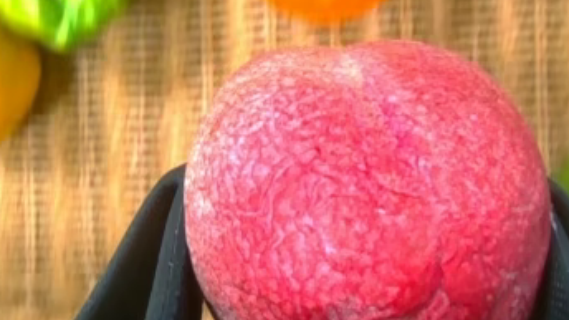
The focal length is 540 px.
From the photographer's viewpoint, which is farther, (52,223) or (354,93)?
(52,223)

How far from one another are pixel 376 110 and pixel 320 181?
18 millimetres

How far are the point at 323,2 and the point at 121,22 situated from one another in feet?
0.34

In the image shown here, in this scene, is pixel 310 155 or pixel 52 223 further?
pixel 52 223

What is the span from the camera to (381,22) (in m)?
0.23

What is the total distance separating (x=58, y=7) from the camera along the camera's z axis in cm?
19.7

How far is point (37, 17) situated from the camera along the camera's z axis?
19.6 centimetres

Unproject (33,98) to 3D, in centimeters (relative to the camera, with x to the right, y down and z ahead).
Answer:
(-10.7, -2.6, 24.0)

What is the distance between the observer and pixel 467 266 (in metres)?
0.09

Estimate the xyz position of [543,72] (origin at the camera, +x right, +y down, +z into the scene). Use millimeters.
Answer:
(107, -36, 219)

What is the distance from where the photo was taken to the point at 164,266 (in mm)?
101

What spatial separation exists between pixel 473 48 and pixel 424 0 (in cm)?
2.9

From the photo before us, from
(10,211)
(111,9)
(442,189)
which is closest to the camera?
(442,189)

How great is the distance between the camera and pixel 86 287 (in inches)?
9.60

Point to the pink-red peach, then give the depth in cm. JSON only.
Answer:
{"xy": [366, 221], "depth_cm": 8.4}

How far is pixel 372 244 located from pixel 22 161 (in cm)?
21.7

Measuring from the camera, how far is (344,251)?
8.3 centimetres

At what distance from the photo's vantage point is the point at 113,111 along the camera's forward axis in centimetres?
24.8
